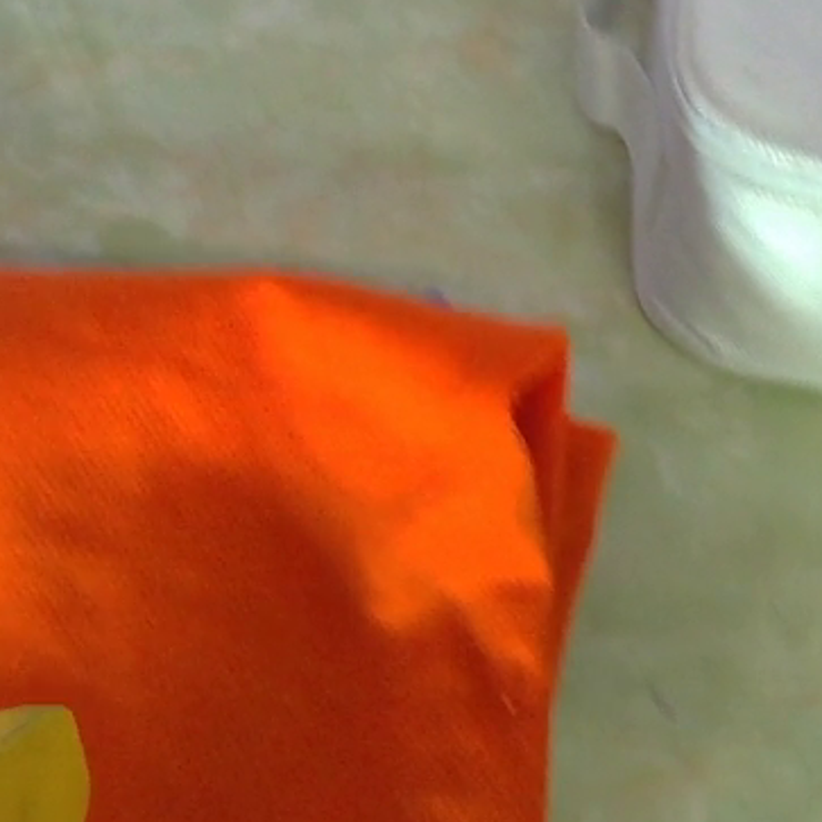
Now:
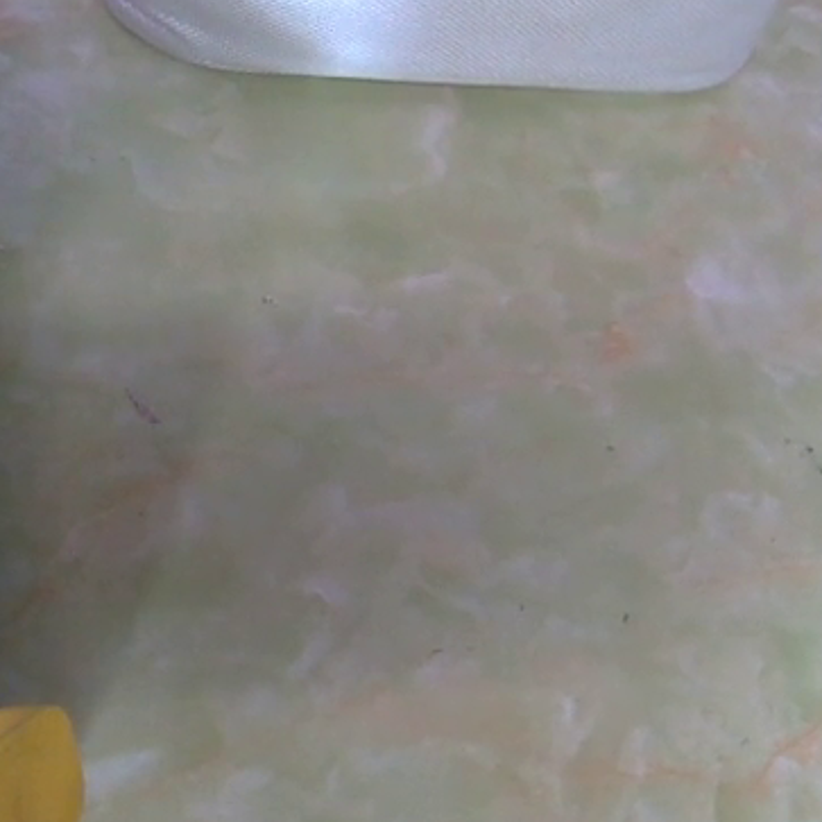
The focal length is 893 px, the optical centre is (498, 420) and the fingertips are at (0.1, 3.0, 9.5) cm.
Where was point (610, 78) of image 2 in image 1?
out of view
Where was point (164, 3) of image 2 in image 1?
[707, 320]
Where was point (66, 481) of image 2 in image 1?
[590, 759]
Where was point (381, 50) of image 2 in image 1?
out of view
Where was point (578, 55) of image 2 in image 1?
out of view
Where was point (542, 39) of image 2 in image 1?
out of view
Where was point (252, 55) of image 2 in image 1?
[770, 366]
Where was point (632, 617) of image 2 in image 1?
out of view
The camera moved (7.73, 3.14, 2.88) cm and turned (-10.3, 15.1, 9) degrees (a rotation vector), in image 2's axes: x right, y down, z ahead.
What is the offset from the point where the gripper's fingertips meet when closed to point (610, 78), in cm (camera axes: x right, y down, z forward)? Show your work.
Match in image 1: out of view, so can't triangulate
Depth by eye ≈ 29.0 cm
Right of the camera = (x − centre x) × depth / focal length = (610 − 498) × 29.0 / 893 = 3.6 cm
Down from the camera = (y − centre y) × depth / focal length = (78 − 420) × 29.0 / 893 = -11.1 cm
Offset = (right, down, depth) − fingertips = (3.6, -11.1, 29.0) − (0.1, 3.0, 9.5) = (3.5, -14.1, 19.5) cm
Would closing now pinch that exact spot? no
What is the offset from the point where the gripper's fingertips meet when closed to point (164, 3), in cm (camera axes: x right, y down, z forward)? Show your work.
Match in image 1: (707, 320)
Lens distortion: small
Corrected for the turn = (707, 320) rotated by (10.3, -15.1, -9) degrees = (440, 143)
Disparity in x = 440 − 164 = 276 px
Pixels from centre = 440 − 498 = -58 px
Depth = (focal length × move right − pixels from centre × move ahead) / disparity = (893 × 7.73 − (-58) × 2.88) / 276 = (6902.89 − (-167.04)) / 276 = 7069.93 / 276 = 25.6 cm
Right of the camera ≈ -9.7 cm
Down from the camera ≈ -12.1 cm
Offset = (right, down, depth) − fingertips = (-9.7, -12.1, 25.6) − (0.1, 3.0, 9.5) = (-9.8, -15.1, 16.1) cm
Would closing now pinch that exact spot? no
